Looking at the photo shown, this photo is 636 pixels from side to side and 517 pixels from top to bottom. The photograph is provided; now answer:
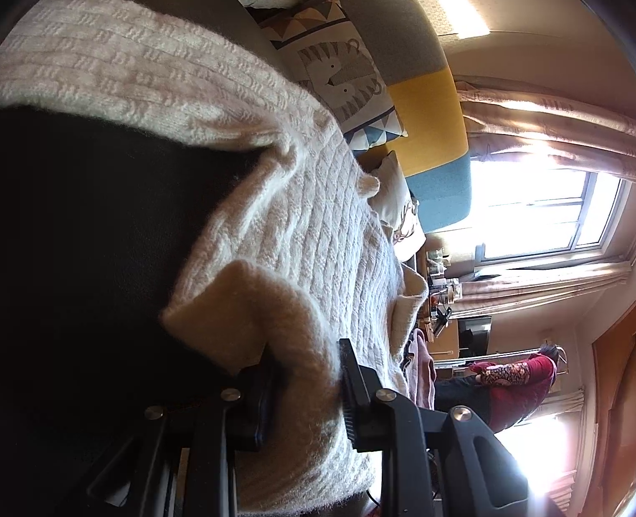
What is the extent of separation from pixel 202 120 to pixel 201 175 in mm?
35

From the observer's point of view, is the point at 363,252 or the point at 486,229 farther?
the point at 486,229

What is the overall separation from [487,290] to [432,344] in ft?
2.862

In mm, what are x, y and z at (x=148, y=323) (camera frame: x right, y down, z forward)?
(-79, 29, 97)

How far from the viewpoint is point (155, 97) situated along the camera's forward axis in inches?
3.74

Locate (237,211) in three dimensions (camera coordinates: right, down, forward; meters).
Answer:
(-0.048, -0.029, 0.145)

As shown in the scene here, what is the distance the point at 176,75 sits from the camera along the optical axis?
0.106 metres

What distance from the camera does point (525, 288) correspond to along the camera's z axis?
1.492m

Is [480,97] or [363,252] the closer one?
[363,252]

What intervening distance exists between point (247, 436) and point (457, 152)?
111.2cm

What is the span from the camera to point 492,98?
71.6 centimetres

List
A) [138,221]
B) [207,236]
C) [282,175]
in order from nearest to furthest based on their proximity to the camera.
1. [138,221]
2. [207,236]
3. [282,175]

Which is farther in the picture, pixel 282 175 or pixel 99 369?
pixel 282 175

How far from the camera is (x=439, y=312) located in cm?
157.1

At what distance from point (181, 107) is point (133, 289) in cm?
10.1

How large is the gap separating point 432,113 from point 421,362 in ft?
2.902

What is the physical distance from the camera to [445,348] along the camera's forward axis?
2.181 metres

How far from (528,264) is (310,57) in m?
2.108

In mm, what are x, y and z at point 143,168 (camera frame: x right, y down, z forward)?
(-90, -49, 104)

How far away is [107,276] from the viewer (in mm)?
82

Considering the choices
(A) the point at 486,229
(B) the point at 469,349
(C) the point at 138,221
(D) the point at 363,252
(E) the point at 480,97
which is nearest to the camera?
(C) the point at 138,221

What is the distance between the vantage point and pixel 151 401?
87 mm

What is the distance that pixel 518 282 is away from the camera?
152.3 cm
